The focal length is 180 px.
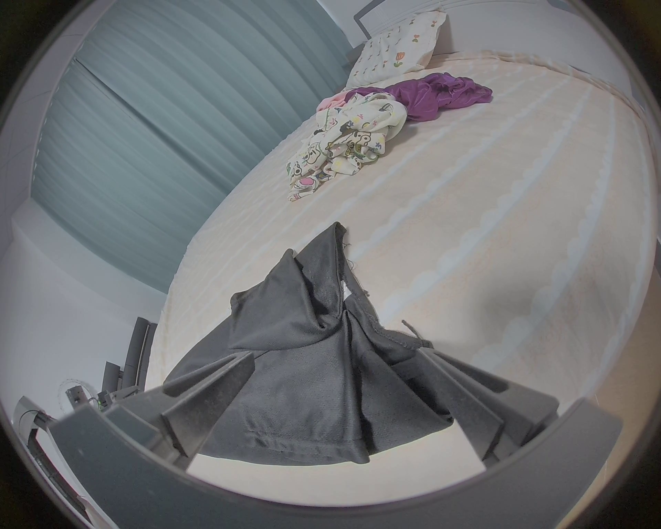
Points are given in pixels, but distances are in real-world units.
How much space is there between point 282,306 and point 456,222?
0.206 metres

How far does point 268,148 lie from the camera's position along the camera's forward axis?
1.273m

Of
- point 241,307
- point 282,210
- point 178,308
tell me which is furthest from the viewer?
point 178,308

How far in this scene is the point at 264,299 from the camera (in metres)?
0.233

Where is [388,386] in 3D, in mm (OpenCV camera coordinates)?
(41, 84, 106)

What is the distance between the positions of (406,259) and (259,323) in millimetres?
189

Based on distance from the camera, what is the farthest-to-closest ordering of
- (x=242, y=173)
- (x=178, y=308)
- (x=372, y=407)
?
(x=242, y=173) > (x=178, y=308) > (x=372, y=407)

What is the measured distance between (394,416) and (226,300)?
349 millimetres

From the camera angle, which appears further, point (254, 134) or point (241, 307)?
point (254, 134)

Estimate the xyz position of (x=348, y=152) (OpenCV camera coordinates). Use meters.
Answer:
(0.033, -0.200, 0.286)

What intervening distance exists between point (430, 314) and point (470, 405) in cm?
8.5

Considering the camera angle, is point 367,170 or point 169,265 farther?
point 169,265

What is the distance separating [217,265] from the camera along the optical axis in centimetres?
47.3

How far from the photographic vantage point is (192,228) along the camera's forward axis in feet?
4.914

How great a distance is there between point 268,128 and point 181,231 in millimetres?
1289

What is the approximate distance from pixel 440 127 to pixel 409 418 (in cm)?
37.7

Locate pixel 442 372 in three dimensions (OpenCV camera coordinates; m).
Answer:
(0.049, 0.047, 0.063)

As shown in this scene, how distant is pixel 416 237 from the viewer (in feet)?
0.538

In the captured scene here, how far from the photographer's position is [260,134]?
1.181 m

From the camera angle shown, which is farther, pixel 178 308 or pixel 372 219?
pixel 178 308

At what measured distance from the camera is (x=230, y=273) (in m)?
0.379

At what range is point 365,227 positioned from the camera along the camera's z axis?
0.685 feet

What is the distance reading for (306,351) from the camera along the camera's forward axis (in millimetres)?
163
